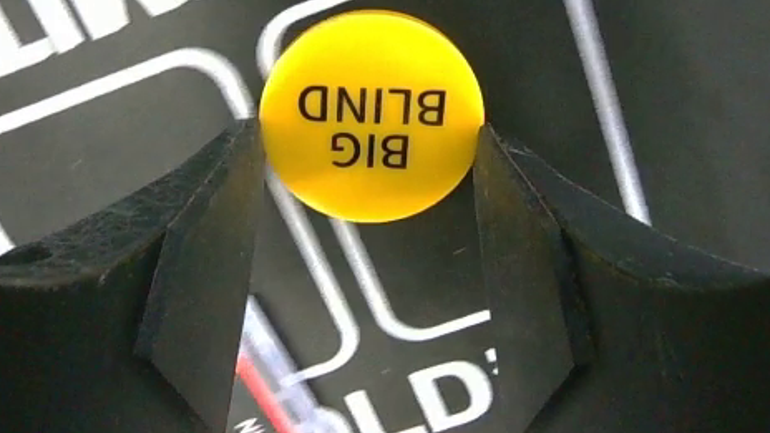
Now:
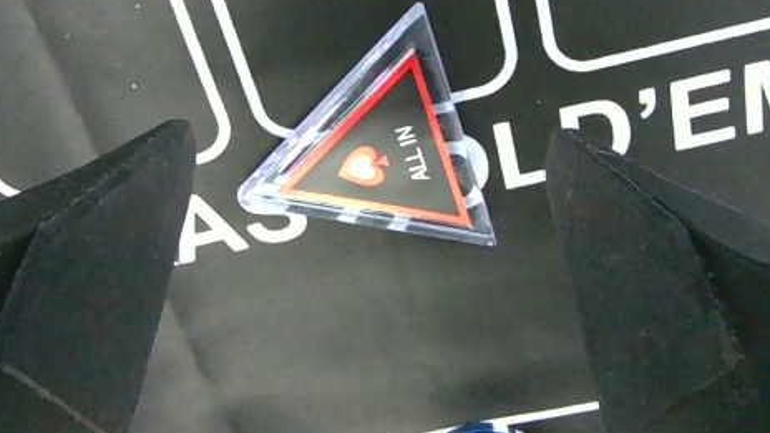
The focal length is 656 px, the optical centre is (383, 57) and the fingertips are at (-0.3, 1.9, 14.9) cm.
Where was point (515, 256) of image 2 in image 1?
out of view
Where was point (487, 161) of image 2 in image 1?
[347, 430]
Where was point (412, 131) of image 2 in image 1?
[257, 423]
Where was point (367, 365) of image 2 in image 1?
out of view
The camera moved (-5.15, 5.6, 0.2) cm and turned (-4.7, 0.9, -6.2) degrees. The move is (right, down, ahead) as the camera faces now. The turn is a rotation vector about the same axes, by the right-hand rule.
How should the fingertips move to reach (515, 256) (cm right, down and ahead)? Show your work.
Match in image 1: out of view, so can't triangulate
Estimated depth ≈ 19.5 cm
Right of the camera = (x - centre x) * depth / focal length = (515 - 383) * 19.5 / 656 = 3.9 cm
Down from the camera = (y - centre y) * depth / focal length = (256 - 57) * 19.5 / 656 = 5.9 cm
Offset = (right, down, depth) - fingertips = (3.9, 5.9, 19.5) - (-0.3, 1.9, 14.9) = (4.2, 4.0, 4.6) cm
Between the fingers? no
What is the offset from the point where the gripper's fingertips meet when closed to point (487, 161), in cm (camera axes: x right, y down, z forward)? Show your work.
Match in image 1: (347, 430)
Lens distortion: small
With the camera's turn undone = (347, 430) rotated by (4.7, -0.9, 6.2) degrees = (303, 356)
Parallax in y = 356 - 161 = 195 px
Pixels from centre = 356 - 57 = 299 px
Depth = (focal length * move down - pixels from centre * move ahead) / parallax = (656 * 5.6 - 299 * 0.2) / 195 = (3673.6 - 59.8) / 195 = 3613.8 / 195 = 18.5 cm
Right of the camera = (x - centre x) * depth / focal length = (487 - 383) * 18.5 / 656 = 2.9 cm
Down from the camera = (y - centre y) * depth / focal length = (161 - 57) * 18.5 / 656 = 2.9 cm
Offset = (right, down, depth) - fingertips = (2.9, 2.9, 18.5) - (-0.3, 1.9, 14.9) = (3.2, 1.0, 3.6) cm
Between the fingers? no
